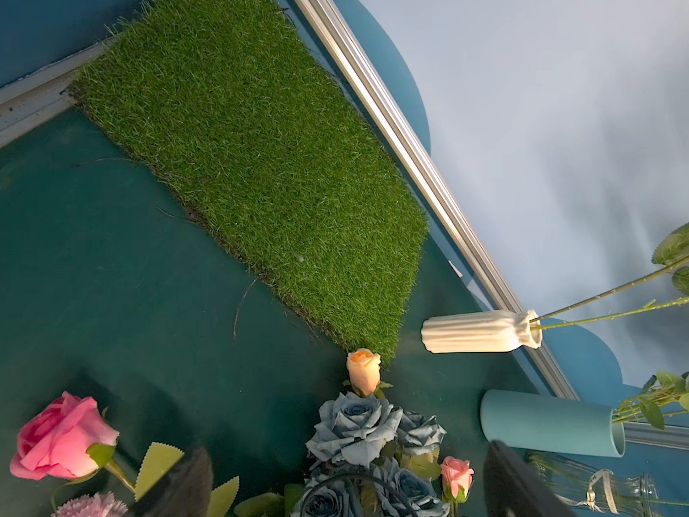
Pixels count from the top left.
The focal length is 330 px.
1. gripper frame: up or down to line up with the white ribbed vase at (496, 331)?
The gripper should go down.
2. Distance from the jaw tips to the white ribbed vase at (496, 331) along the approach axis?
Estimated 0.319 m.
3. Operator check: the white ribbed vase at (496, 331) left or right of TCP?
I'd say right.
